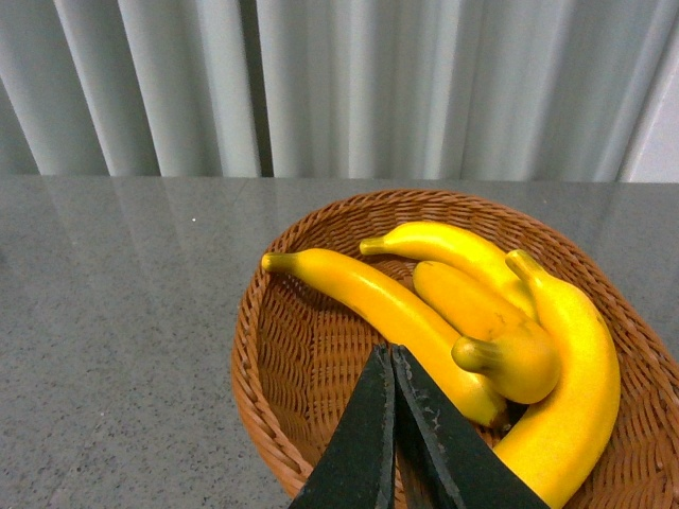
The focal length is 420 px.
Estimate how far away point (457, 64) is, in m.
0.547
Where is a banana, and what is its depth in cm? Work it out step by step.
Location: (399, 315)
Endpoints: (299, 251), (505, 403)
Size in pixels = √((505 − 299)² + (403 − 251)²) = 256 px
Actual size ≈ 17.4 cm
Depth = focal length × actual size ÷ size in pixels = 420 × 17.4 ÷ 256 = 28.5 cm
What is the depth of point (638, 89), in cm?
55.2
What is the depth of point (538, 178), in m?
0.636
